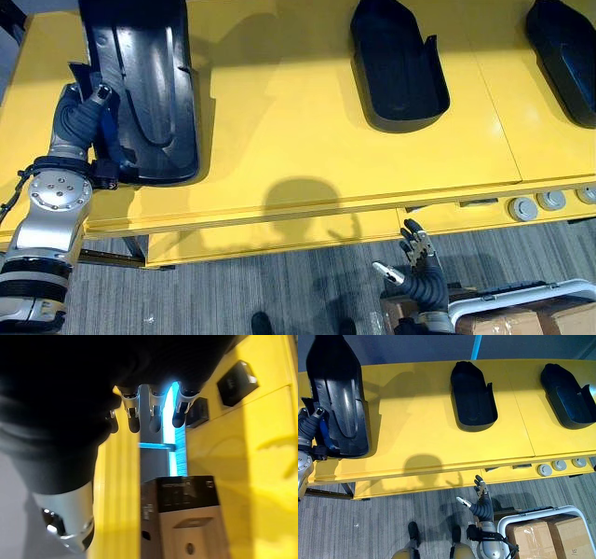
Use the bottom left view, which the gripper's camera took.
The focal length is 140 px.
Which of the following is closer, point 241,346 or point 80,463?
point 80,463

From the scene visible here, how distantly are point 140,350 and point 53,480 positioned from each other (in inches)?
2.66

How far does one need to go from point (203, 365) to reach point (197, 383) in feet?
0.047

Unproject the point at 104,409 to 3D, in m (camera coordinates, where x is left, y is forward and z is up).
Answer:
(0.017, 0.060, 0.018)

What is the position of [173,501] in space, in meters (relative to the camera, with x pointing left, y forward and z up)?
(-0.097, 0.477, -0.168)

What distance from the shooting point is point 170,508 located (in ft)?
1.533

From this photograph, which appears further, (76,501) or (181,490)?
(181,490)

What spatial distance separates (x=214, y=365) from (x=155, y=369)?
2.9cm

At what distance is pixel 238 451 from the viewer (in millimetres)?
463

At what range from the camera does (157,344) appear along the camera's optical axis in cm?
5.5

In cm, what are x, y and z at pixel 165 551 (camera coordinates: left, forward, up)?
(-6.5, 43.0, -30.4)

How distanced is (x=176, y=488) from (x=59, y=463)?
0.476 m

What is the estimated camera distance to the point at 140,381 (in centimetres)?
7.6

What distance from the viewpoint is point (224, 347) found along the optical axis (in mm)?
61

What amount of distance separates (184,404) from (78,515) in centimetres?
12.0

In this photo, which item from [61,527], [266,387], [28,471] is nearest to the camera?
[28,471]

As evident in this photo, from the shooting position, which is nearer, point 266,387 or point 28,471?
point 28,471

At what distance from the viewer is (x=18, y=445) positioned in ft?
0.180

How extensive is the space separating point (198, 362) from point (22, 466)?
0.091 meters

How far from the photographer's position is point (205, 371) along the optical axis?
0.232 ft

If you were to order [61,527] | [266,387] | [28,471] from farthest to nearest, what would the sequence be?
[266,387] → [61,527] → [28,471]

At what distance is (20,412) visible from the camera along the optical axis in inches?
1.82

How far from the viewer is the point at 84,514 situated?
9.1cm
